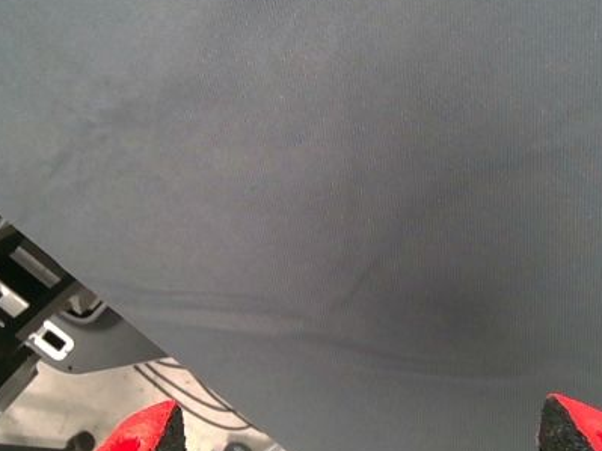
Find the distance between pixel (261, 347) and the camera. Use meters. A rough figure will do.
Roughly 0.25 meters.

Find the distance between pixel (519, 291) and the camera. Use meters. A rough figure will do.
Roughly 0.22 meters.

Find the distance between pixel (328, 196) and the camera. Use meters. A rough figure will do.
Roughly 0.22 meters.

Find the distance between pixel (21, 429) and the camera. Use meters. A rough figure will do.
Roughly 1.53 meters.

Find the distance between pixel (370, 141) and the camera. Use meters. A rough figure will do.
Roughly 0.21 meters.

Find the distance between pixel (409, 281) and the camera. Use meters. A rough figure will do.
Roughly 0.23 meters.

